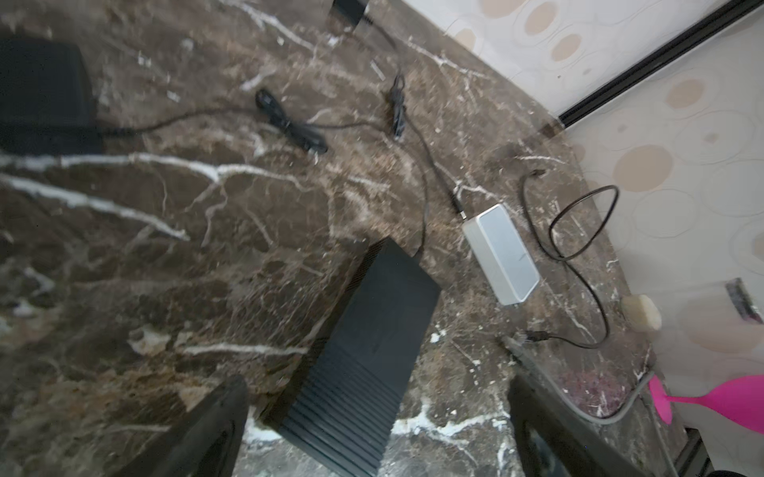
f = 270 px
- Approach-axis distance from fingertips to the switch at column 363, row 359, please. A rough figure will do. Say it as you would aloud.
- six centimetres
